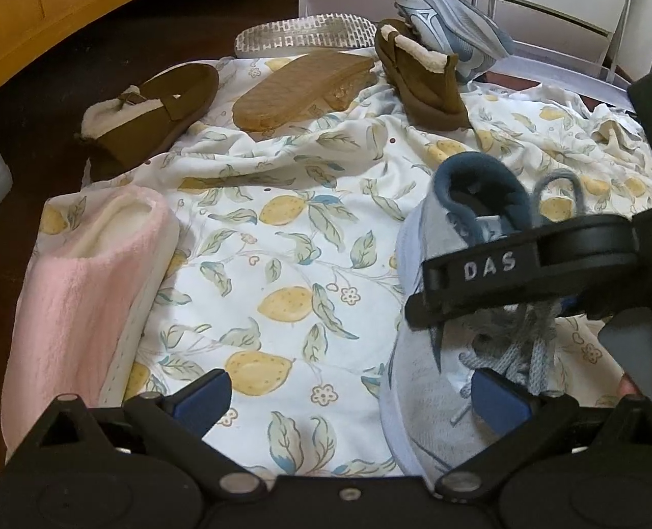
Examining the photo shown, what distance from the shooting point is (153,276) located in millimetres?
267

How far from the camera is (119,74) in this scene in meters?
0.569

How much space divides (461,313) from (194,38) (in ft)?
2.564

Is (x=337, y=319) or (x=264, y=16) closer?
(x=337, y=319)

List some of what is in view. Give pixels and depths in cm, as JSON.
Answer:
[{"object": "pink slipper", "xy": [83, 288], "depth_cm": 19.0}, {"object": "lemon-print sheet", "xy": [271, 247], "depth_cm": 31.1}]

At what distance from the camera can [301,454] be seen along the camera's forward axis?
0.689ft

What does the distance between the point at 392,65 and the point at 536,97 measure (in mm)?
255

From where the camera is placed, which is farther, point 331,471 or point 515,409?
point 331,471

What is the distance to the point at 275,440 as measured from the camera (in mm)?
216

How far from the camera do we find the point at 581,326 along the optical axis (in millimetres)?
256

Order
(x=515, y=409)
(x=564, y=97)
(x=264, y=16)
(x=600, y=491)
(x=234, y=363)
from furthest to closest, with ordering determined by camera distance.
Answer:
(x=264, y=16), (x=564, y=97), (x=234, y=363), (x=515, y=409), (x=600, y=491)

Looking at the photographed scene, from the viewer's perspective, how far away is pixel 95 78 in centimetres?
56.9

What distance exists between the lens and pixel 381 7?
0.670 metres

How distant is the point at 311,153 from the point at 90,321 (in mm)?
230

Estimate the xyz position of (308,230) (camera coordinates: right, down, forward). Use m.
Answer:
(-0.015, -0.029, 0.323)

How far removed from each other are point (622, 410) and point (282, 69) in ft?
1.608

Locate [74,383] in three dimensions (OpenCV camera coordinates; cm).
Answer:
(-15.1, 6.8, 18.3)

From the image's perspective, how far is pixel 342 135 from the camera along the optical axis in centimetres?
33.3
